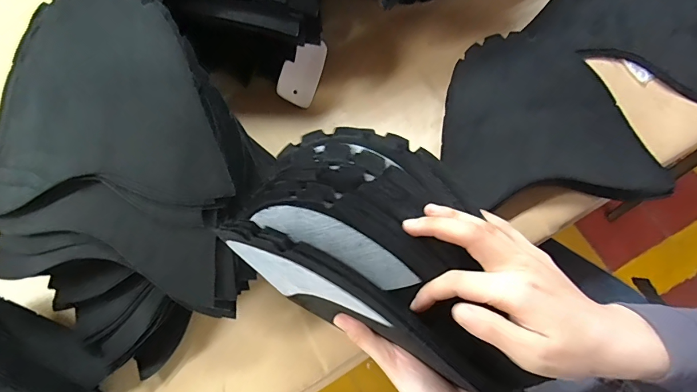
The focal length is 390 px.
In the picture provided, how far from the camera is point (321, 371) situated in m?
0.442

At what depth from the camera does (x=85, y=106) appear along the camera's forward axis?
1.234ft

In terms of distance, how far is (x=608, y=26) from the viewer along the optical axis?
0.531m

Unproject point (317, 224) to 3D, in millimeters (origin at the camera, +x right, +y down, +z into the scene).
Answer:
(-24, 21, 299)

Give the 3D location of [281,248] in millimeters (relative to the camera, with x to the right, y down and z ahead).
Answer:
(-45, 35, 266)

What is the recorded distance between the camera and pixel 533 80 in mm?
470

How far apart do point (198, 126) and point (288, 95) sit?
18.2cm

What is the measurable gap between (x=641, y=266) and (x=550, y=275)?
3.703 ft

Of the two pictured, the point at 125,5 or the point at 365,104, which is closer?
the point at 125,5

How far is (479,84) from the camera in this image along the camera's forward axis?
47.7 cm

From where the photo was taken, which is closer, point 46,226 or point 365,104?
point 46,226

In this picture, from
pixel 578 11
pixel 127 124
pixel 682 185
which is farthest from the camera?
pixel 682 185

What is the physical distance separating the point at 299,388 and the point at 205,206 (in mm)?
232

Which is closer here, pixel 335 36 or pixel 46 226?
pixel 46 226

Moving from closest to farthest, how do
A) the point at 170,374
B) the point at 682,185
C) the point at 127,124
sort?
1. the point at 127,124
2. the point at 170,374
3. the point at 682,185

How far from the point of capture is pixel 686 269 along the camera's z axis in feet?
3.659

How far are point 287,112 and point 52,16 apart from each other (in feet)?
0.869

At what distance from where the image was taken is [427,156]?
1.046 feet

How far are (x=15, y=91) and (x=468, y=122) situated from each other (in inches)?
19.21

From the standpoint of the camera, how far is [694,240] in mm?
1122

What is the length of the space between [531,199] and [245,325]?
1.191 feet

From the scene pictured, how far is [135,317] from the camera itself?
422 millimetres

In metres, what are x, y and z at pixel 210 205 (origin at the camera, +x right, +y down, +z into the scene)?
(-0.130, 0.009, 0.371)
